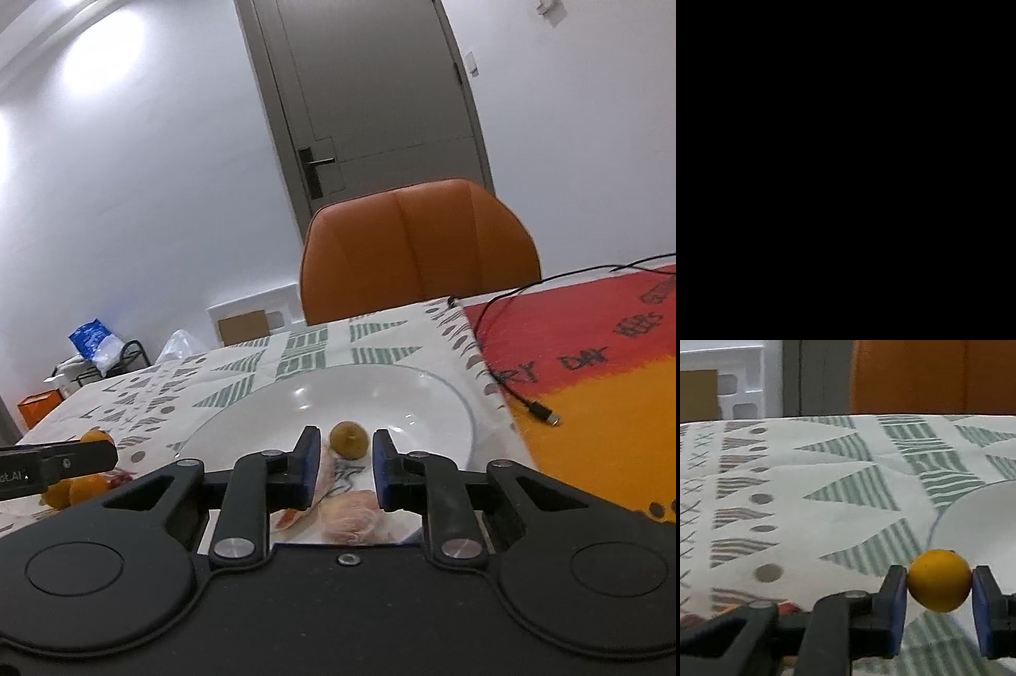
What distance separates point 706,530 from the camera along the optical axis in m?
0.324

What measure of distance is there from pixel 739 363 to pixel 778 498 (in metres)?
1.399

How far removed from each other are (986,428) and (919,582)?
40.9 centimetres

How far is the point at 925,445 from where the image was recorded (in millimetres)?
453

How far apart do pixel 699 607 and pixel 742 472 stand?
0.551ft

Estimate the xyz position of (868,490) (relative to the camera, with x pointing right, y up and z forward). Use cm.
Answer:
(1.8, 1.5, 37.6)

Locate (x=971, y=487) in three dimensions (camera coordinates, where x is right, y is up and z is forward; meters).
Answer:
(0.111, 0.018, 0.381)

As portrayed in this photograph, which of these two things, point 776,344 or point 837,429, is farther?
point 776,344

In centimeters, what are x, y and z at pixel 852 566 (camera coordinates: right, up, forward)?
(0.3, -4.0, 29.6)

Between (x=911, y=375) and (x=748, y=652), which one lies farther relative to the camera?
(x=911, y=375)

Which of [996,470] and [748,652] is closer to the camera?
[748,652]

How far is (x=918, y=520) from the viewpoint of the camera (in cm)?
34.1

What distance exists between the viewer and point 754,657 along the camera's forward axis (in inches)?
3.20

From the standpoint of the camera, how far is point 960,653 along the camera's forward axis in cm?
23.4

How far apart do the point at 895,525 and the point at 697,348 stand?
4.996 ft

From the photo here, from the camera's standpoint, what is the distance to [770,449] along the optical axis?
439 mm

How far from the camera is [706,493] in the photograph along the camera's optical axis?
37.1 cm

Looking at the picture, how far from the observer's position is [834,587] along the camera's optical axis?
0.913 ft

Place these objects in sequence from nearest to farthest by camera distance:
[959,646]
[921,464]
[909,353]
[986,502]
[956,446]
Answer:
[959,646], [986,502], [921,464], [956,446], [909,353]

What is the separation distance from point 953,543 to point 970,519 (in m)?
0.031

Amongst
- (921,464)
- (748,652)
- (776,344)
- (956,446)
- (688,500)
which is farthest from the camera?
(776,344)

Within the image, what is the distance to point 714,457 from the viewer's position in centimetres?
42.6

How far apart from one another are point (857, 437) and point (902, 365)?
286mm
